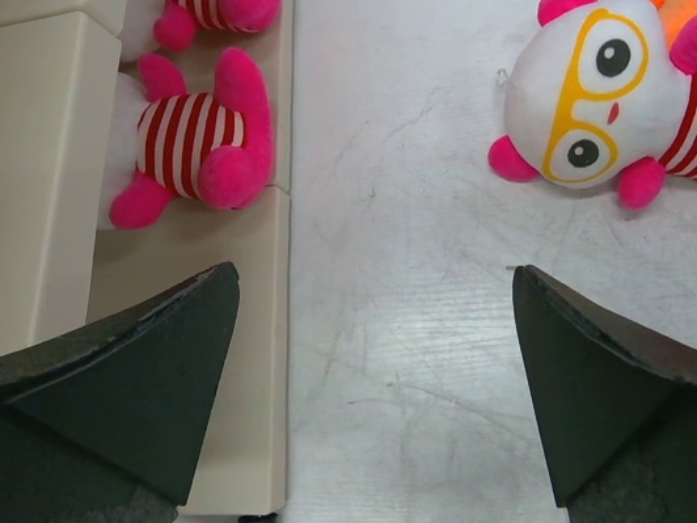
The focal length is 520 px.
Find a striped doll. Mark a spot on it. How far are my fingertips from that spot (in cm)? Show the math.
Where the fingertips would meet: pixel (376, 274), depth ~ 14.9 cm
Striped doll: pixel (206, 144), depth ~ 34.9 cm
Forward = object depth - fingertip depth = 34.9 - 14.9 = 20.0 cm
Right of the fingertips ~ -12.3 cm
Down from the fingertips ~ -6.5 cm
Distance = sqrt(forward**2 + right**2 + down**2) = sqrt(20.0**2 + (-12.3)**2 + (-6.5)**2) = 24.4 cm
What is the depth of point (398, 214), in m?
0.405
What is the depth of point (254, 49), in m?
0.436
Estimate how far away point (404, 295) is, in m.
0.385
